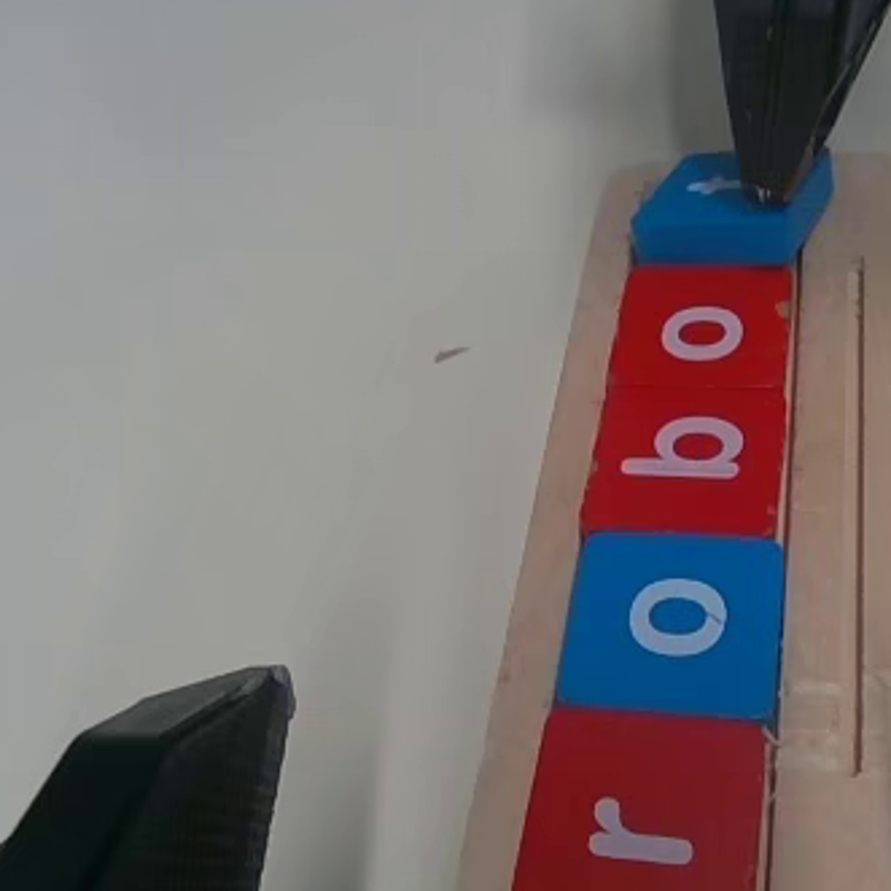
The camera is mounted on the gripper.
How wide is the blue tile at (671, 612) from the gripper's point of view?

1.1 in

